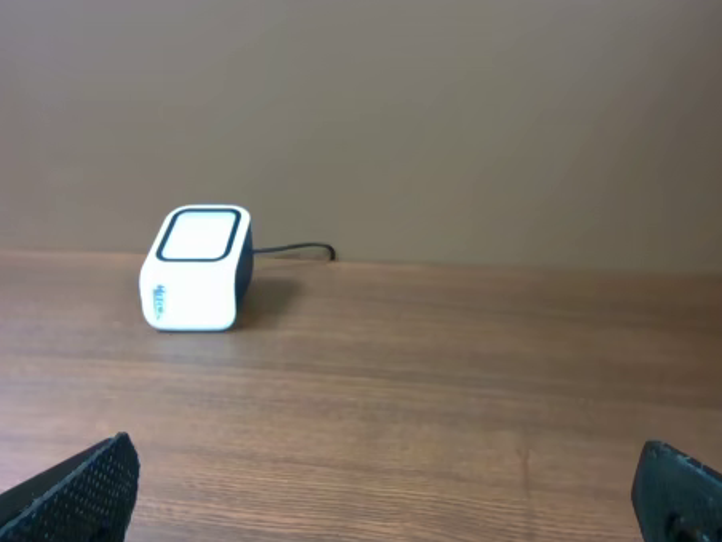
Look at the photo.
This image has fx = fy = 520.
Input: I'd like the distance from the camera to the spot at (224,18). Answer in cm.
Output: 54 centimetres
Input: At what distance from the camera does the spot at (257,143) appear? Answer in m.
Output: 0.60 metres
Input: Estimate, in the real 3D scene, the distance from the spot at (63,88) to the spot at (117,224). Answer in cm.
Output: 16 centimetres
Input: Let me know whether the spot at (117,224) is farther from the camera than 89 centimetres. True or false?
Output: False
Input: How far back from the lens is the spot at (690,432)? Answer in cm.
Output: 36 centimetres
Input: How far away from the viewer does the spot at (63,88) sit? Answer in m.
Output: 0.60 metres
